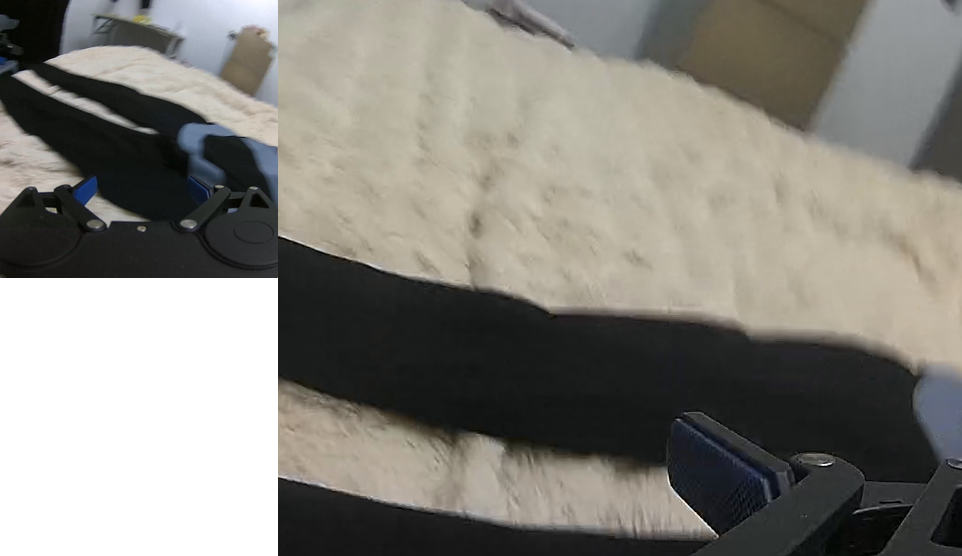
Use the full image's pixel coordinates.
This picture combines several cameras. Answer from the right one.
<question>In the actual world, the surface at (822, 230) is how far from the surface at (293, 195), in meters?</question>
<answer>Roughly 0.585 meters.</answer>
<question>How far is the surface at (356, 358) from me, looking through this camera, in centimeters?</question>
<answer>Approximately 27.7 centimeters.</answer>
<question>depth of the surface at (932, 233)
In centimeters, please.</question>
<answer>Maybe 94.6 centimeters.</answer>
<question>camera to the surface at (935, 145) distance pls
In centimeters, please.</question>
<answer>209.7 centimeters.</answer>
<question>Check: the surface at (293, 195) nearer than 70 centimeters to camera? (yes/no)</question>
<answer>yes</answer>
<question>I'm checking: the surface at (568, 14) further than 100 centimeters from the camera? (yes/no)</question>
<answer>yes</answer>
